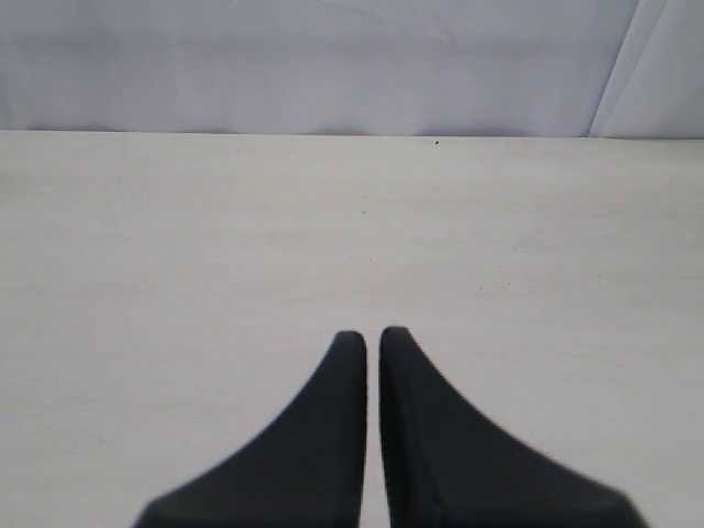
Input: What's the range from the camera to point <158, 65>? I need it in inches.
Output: about 26.3 inches
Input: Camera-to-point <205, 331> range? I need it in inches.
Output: about 16.0 inches
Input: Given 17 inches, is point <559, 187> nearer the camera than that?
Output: no
